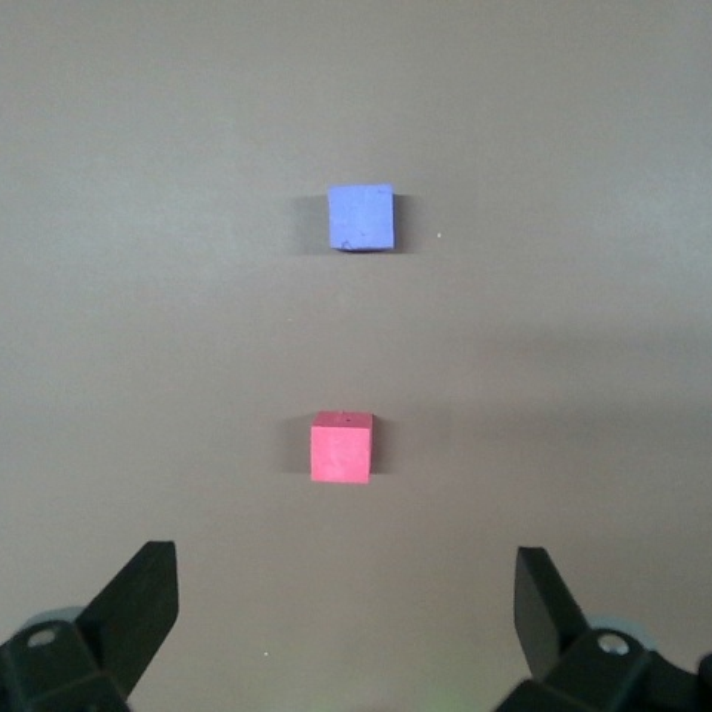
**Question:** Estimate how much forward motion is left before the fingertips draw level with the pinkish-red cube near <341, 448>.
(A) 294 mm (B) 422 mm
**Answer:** B

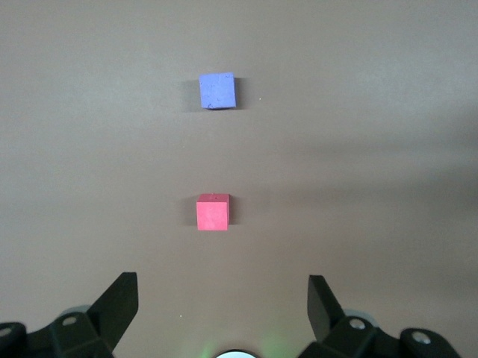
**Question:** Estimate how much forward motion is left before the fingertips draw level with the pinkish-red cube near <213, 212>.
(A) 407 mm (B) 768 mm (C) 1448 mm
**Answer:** A

